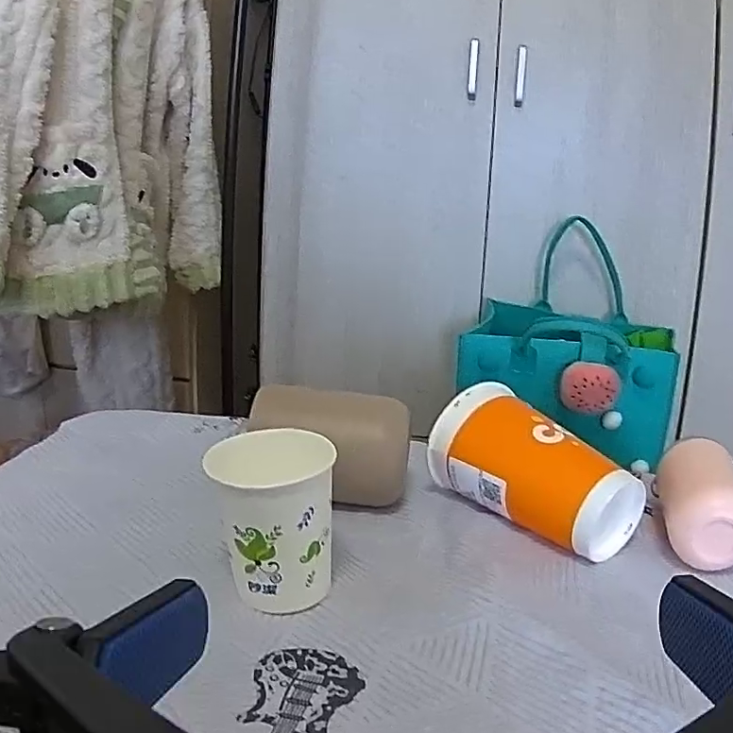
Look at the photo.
Operator: Work out how far the white cloth at (503,656) is from the camera's viewpoint. I need it in inches. Return JSON.
Robot: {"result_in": 13.3}
Operator: Can I get the width of the cup at (278,566)? I need it in inches. Return JSON.
Robot: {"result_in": 2.2}
Operator: I'm curious how long the cup at (278,566) is. I need it in inches. Return JSON.
Robot: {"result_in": 3.9}
Operator: Distance of the white cloth at (503,656) relative to the cup at (278,566)? I need it in inches. Return JSON.
Robot: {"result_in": 4.8}
